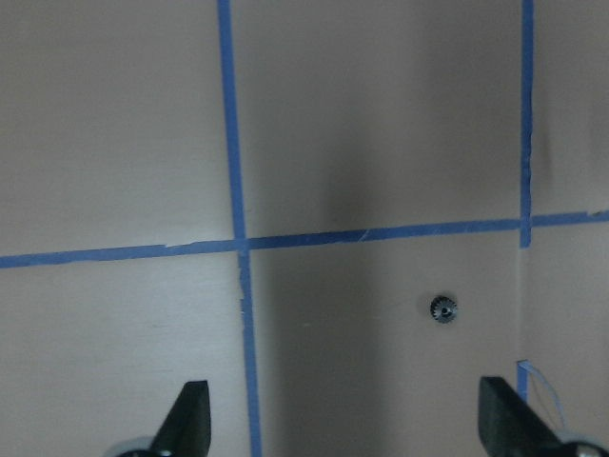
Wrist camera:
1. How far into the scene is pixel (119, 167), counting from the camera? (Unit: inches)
Roughly 14.2 in
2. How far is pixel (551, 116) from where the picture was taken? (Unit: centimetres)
Roughly 36.8 cm
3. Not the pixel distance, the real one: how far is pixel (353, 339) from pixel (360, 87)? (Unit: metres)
Roughly 0.214 m
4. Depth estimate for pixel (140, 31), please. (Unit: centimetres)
Roughly 34.8 cm
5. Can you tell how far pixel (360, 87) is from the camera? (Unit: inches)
Roughly 14.1 in
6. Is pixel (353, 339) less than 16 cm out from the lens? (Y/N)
N
